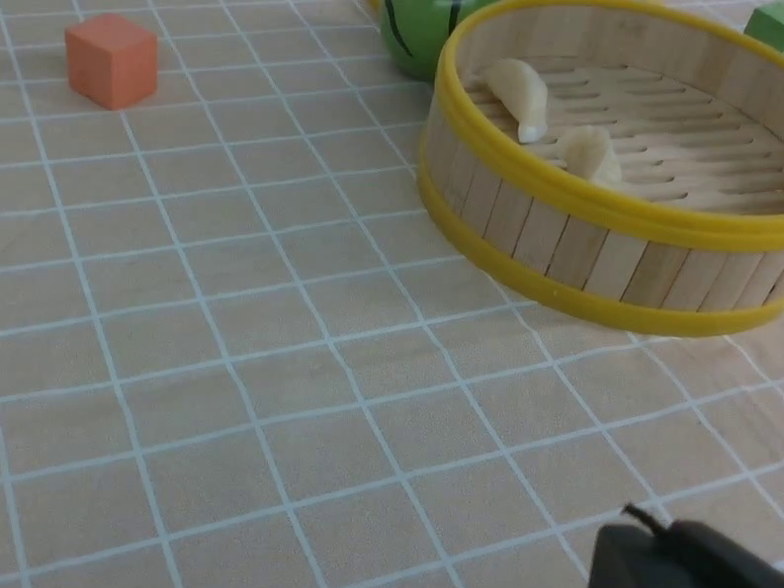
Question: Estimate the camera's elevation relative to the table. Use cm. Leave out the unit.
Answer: 28.0

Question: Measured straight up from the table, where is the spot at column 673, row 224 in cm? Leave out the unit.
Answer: 6.0

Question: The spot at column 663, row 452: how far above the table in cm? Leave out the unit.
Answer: 0.0

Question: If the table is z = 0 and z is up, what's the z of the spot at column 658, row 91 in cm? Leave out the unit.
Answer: 2.8

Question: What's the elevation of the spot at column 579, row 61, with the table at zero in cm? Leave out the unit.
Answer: 3.1

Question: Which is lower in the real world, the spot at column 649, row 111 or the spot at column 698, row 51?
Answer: spot at column 649, row 111

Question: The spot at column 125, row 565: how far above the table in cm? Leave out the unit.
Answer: 0.0

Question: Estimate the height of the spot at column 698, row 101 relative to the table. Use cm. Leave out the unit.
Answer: 2.7

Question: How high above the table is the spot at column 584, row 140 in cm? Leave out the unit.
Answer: 4.5

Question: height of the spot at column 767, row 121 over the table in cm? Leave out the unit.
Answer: 3.1

